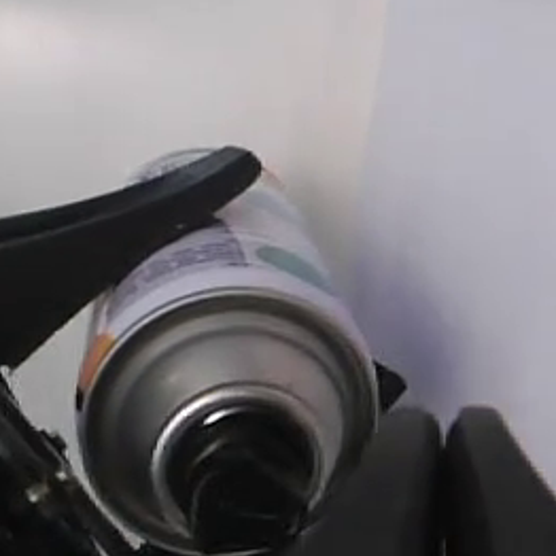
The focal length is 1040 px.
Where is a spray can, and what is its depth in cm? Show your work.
Location: (228, 376)
Edges: (94, 488), (345, 307)
Apparent size = √((345 - 94)² + (488 - 307)²) = 309 px
True size ≈ 6.2 cm
Depth = focal length × true size / apparent size = 1040 × 6.2 / 309 = 20.9 cm
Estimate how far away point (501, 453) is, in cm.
10.2
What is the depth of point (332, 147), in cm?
34.3
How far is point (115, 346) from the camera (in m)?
0.204
